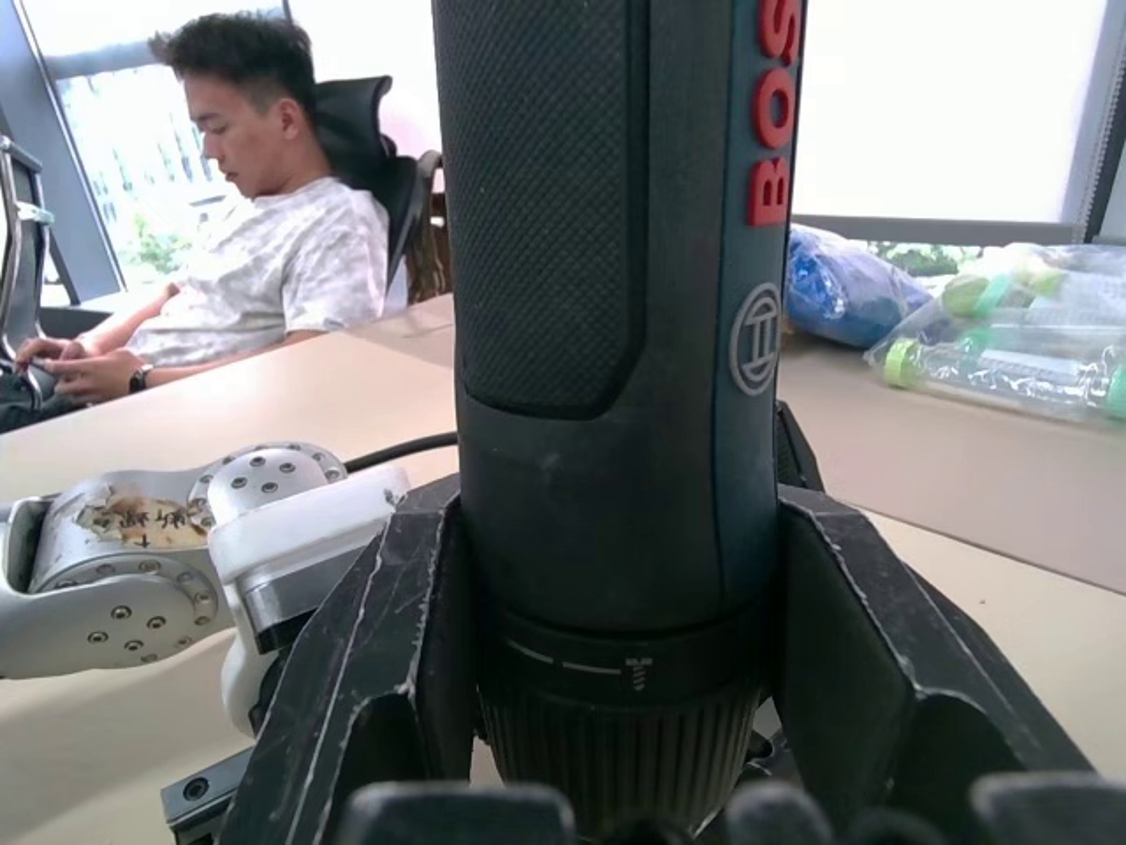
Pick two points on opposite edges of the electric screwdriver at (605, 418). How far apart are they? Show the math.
Actual size ~ 3.3 cm
Opposite edges: (458, 418), (773, 418)
Size in the image = 773 - 458 = 315 px
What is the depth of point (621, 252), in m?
0.061
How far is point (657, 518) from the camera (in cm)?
6.7
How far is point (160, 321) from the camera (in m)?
1.112
